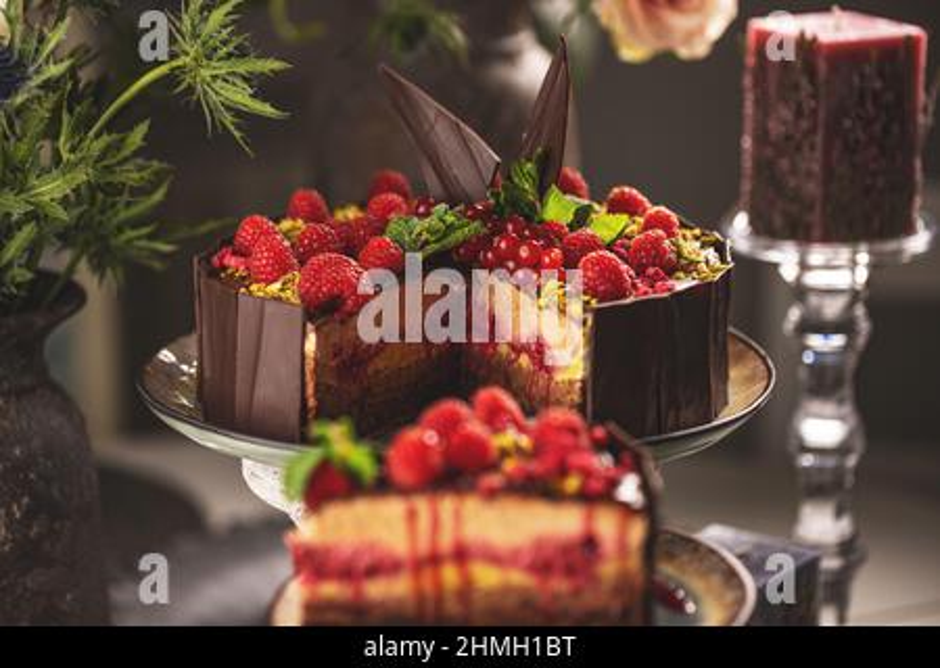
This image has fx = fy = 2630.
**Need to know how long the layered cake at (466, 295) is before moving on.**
about 8.0 inches

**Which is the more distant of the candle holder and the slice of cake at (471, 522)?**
the candle holder

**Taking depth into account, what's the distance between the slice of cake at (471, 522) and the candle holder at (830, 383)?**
about 13.2 inches

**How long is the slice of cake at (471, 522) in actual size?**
about 4.5 inches

